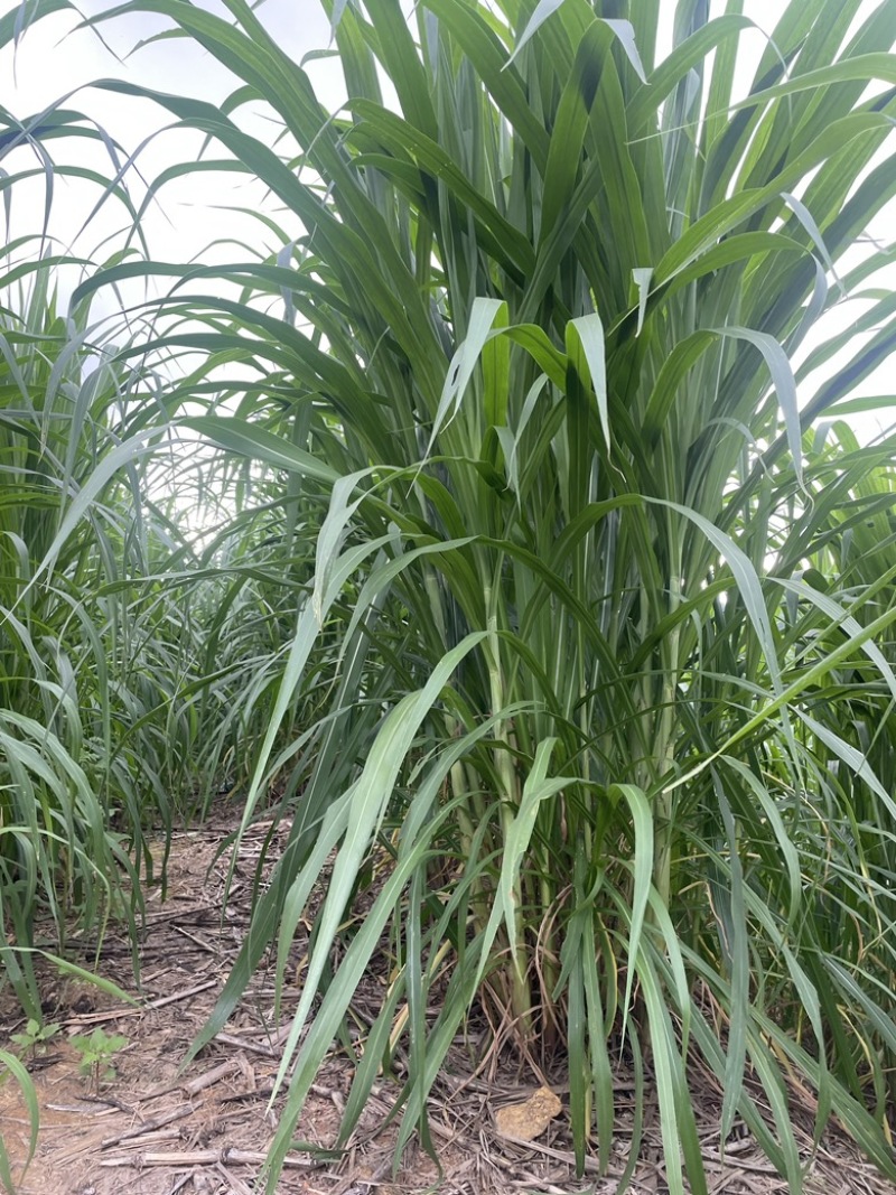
The dry stick on ground at (x=207, y=1159) lies at roughly 5 feet from the camera.
A straight line from the surface at (x=398, y=300) to the dry stick on ground at (x=207, y=1159) would be 4 feet long.
The distance between the lens and the surface at (x=398, y=300) is 5 feet.
The distance between the lens and the surface at (x=682, y=482) is 5 feet.
From where the picture was taken, the surface at (x=694, y=399) is about 5 feet away.
